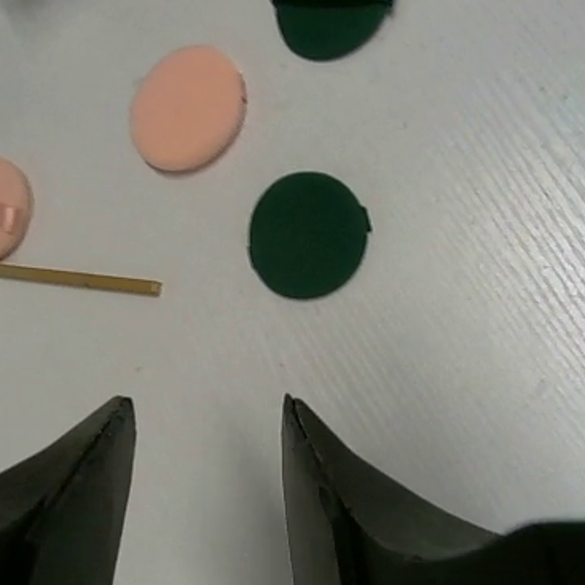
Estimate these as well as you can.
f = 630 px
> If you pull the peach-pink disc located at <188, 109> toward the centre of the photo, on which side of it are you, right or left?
Right.
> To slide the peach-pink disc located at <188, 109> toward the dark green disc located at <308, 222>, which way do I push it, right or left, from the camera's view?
Right.
